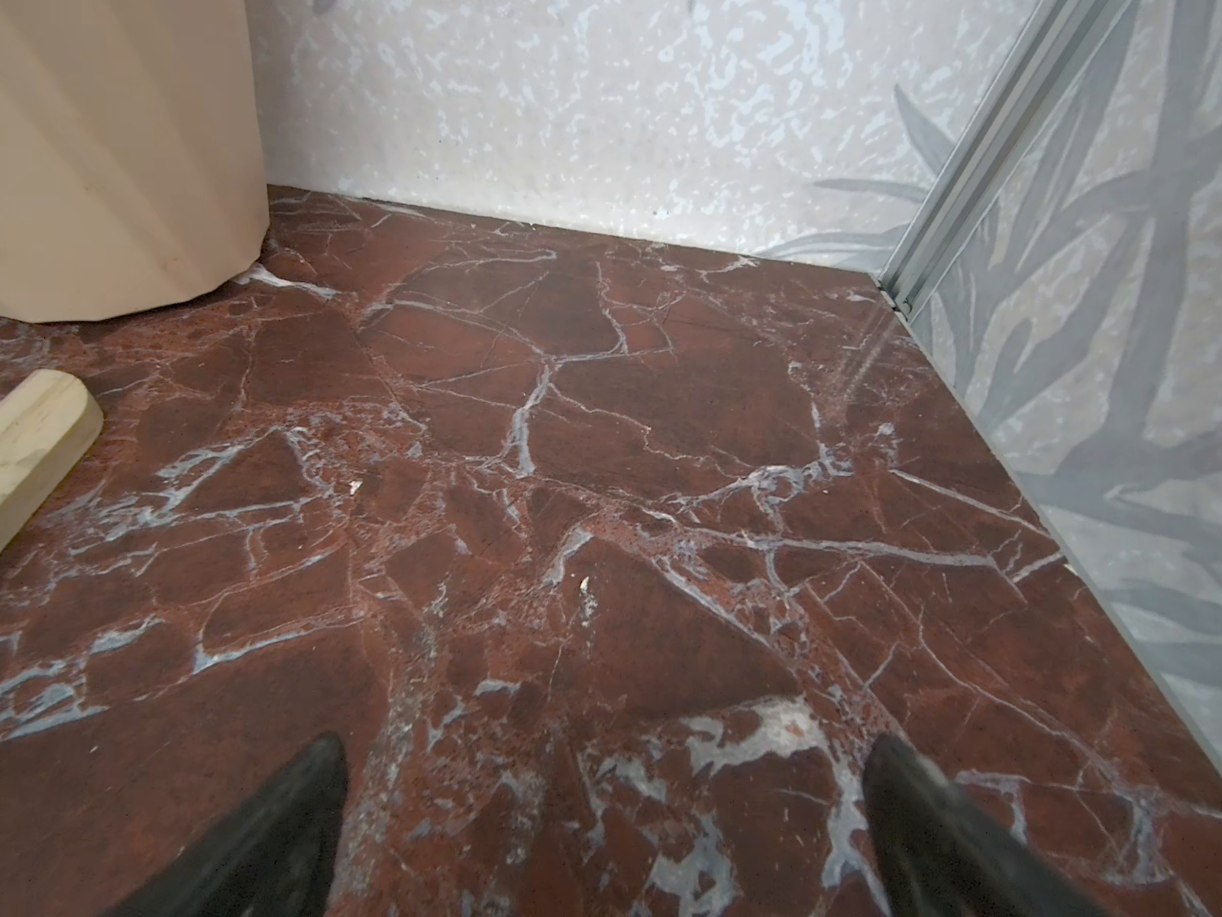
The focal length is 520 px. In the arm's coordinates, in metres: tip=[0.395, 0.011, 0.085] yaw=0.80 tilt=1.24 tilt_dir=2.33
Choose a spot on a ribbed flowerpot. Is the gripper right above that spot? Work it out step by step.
Ribbed flowerpot: at (59, 150)
Going straight down, the gripper lands at: (566, 844)
Error right in the image: about -0.209 m
Error up in the image: about 0.178 m
Image right, in the arm's axes = (cos(yaw), sin(yaw)) = (cos(0.80), sin(0.80)) = (0.697, 0.717)
Image up, in the arm's axes = (-sin(yaw), cos(yaw)) = (-0.717, 0.697)
Move = error right * image right + error up * image up = -0.209 * (0.697, 0.717) + 0.178 * (-0.717, 0.697) = (-0.273, -0.026) m
Target = tip + move = (0.395, 0.011) + (-0.273, -0.026) = (0.122, -0.015) m
Distance to move = sqrt((-0.273)^2 + (-0.026)^2) = 0.274 m
Lined up (within 0.02 m)? 0.274 >= 0.02, so no
